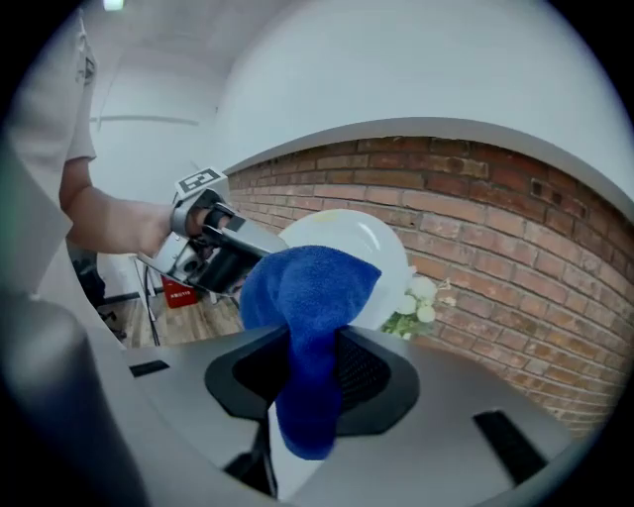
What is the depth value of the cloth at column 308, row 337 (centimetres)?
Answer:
About 8.4 centimetres
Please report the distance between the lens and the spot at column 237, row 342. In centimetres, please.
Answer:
About 6.2 centimetres
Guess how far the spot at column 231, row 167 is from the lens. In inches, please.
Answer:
About 36.8 inches
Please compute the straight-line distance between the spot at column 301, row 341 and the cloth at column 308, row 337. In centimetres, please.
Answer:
About 0.5 centimetres
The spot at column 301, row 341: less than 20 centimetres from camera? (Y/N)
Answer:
Y
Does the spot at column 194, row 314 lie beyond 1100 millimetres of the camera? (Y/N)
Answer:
Y
